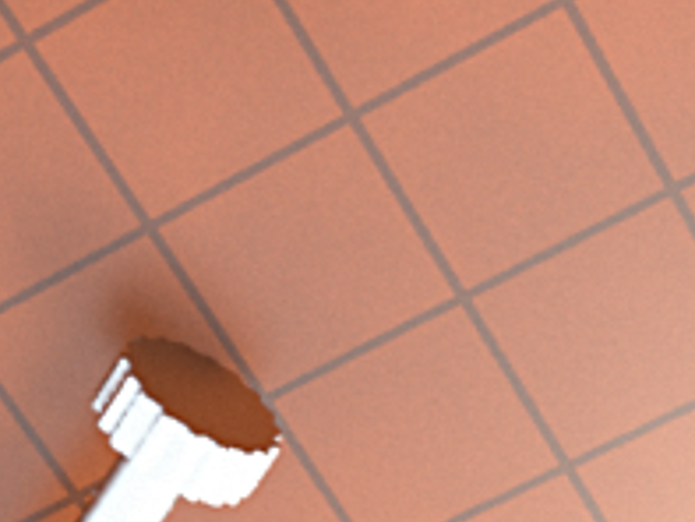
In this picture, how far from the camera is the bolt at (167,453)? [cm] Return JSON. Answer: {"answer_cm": 20.4}
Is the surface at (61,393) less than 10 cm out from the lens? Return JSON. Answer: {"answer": false}
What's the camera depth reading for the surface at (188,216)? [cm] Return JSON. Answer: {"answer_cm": 21.3}
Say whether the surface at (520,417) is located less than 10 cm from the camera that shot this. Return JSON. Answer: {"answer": false}
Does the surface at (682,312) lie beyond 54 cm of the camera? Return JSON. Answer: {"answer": false}
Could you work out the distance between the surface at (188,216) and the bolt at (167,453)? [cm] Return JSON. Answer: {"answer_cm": 2.6}
